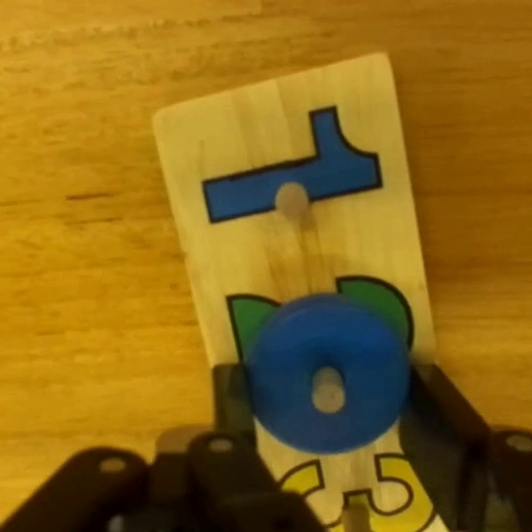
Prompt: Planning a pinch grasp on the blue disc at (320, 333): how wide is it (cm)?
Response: Best guess: 3.6 cm.

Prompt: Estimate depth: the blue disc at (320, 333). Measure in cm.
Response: About 15.5 cm from the camera.

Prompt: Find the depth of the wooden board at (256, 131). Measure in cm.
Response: Its depth is about 16.3 cm.

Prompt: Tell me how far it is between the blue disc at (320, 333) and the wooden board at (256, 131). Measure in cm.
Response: About 4.9 cm apart.

